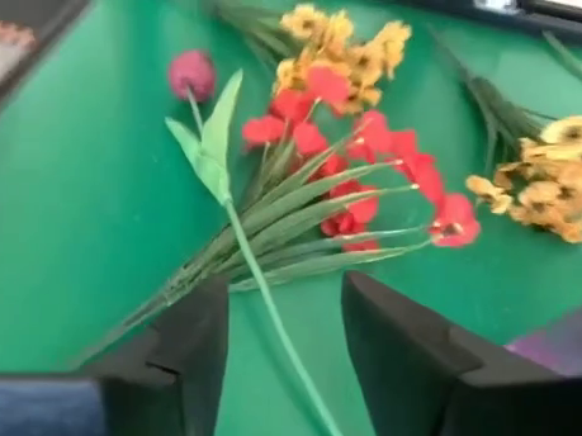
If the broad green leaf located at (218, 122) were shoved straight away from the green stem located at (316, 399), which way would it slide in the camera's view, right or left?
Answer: Left
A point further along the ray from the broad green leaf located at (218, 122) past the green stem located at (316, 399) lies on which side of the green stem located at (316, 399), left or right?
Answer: Right
